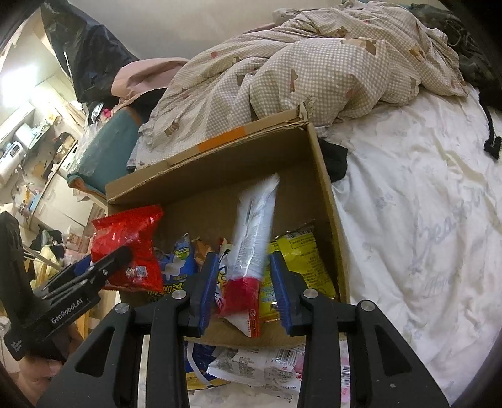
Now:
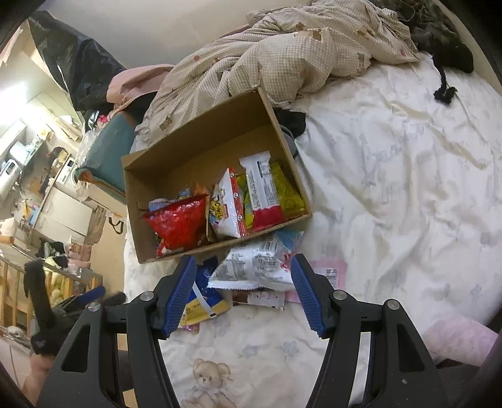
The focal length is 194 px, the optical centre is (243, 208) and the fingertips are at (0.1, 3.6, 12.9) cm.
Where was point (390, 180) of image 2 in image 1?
[438, 269]
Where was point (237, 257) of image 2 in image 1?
[247, 362]
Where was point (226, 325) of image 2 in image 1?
[224, 395]
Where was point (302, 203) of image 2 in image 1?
[334, 293]
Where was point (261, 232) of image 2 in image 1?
[280, 338]
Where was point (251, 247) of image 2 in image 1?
[265, 354]
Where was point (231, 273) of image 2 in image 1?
[236, 371]
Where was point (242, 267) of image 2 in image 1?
[251, 372]
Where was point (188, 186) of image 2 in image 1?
[188, 236]
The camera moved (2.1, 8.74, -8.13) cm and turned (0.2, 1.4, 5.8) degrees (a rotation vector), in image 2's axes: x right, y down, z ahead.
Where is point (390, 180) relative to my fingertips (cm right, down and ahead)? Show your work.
In image 1: (438, 269)
Lens distortion: too large to triangulate
Estimated depth ≈ 21.5 cm
Right of the camera ≈ 21.1 cm
Down from the camera ≈ -4.0 cm
From the fingertips = (right, down, depth) - fingertips = (21.1, -4.0, 21.5) - (0.1, 3.6, 12.9) = (21.0, -7.6, 8.6) cm
Between the fingers? no
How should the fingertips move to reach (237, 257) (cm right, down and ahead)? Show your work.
In image 1: (247, 362)
Lens distortion: too large to triangulate
Estimated depth ≈ 22.0 cm
Right of the camera ≈ -0.6 cm
Down from the camera ≈ 5.7 cm
From the fingertips = (right, down, depth) - fingertips = (-0.6, 5.7, 22.0) - (0.1, 3.6, 12.9) = (-0.7, 2.1, 9.1) cm
Between the fingers? no
